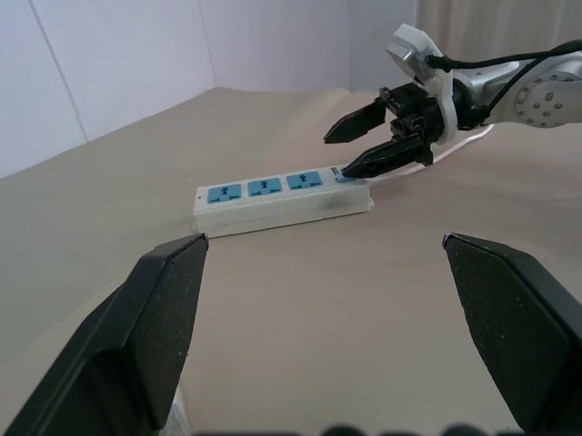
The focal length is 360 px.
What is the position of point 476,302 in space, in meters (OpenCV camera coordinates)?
(0.044, 0.020, 0.087)

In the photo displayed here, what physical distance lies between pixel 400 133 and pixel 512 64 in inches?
4.46

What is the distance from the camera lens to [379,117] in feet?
1.288

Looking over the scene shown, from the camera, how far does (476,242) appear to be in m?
0.088

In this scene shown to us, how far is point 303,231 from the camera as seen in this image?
0.347m

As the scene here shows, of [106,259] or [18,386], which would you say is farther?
[106,259]

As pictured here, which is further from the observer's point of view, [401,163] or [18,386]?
[401,163]

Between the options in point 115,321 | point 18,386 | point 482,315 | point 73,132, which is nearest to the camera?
point 115,321

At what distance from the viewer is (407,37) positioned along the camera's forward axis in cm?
31.0

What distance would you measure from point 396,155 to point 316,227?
0.101 metres

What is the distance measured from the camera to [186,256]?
0.280ft

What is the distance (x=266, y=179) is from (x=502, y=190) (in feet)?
0.800

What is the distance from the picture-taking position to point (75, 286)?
320mm

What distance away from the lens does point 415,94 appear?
0.344 meters

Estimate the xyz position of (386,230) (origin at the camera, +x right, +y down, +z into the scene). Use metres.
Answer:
(0.085, 0.010, 0.334)

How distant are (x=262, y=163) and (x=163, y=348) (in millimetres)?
435

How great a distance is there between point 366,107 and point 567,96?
0.176m

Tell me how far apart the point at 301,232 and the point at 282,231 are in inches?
0.81

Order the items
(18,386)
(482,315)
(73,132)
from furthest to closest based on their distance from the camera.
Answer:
(73,132) → (18,386) → (482,315)

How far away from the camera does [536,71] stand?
0.304 m

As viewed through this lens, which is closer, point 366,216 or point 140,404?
point 140,404

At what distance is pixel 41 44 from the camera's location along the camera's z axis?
557mm

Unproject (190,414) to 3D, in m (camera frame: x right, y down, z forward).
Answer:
(-0.060, 0.112, 0.203)
